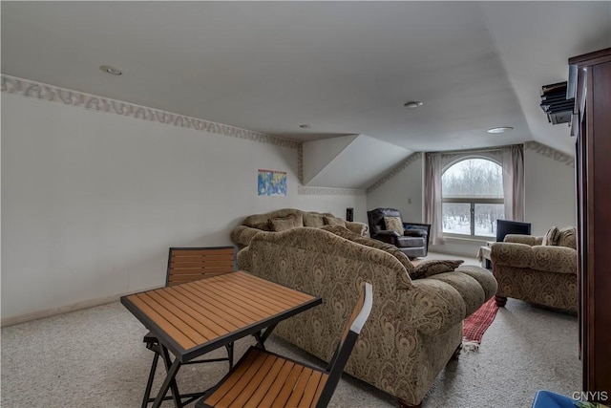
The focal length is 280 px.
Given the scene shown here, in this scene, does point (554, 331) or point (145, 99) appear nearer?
point (554, 331)

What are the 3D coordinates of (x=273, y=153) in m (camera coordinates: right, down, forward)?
(-0.60, -0.94, 5.20)

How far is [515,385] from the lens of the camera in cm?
181

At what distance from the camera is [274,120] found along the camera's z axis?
162 inches

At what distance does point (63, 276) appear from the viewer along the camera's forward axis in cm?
293

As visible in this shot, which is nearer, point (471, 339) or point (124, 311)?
point (471, 339)

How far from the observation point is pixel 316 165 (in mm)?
5547

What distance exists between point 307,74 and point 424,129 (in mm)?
2697

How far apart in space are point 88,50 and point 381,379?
3103mm

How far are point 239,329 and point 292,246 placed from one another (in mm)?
992

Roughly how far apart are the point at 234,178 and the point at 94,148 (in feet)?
6.13

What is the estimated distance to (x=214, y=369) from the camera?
1972 millimetres

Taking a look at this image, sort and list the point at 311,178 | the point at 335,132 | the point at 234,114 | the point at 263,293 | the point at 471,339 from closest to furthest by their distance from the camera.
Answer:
the point at 263,293
the point at 471,339
the point at 234,114
the point at 335,132
the point at 311,178

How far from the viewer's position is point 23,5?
165 centimetres

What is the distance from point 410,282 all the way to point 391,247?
10.5 inches

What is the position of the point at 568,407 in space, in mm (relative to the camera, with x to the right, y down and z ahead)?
(843, 652, 893)

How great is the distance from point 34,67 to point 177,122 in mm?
1507

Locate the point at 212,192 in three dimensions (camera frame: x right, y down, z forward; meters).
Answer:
(-1.42, -0.17, 4.24)

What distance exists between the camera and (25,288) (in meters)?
2.72

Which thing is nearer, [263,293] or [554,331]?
[263,293]

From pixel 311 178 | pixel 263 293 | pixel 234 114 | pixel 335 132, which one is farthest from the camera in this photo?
pixel 311 178

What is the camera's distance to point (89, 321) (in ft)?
8.96

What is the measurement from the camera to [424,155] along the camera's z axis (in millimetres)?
6566
